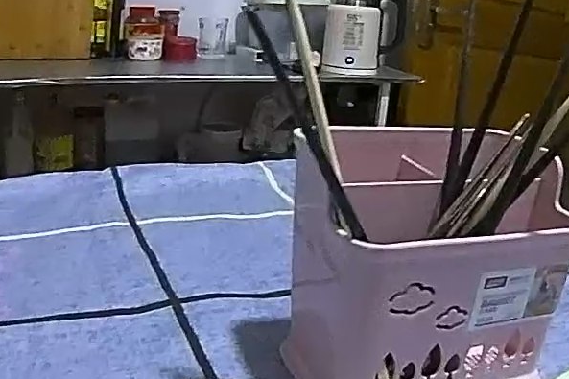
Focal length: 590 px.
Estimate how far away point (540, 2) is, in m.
1.758
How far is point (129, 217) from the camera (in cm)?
52.2
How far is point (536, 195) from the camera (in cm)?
34.8
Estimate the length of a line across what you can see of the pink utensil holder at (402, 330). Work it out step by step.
Real size ~ 15.1 cm
Edge pixels: (293, 274), (559, 295)
Size in pixels = sqrt((559 - 293)**2 + (295 - 274)**2) = 267 px
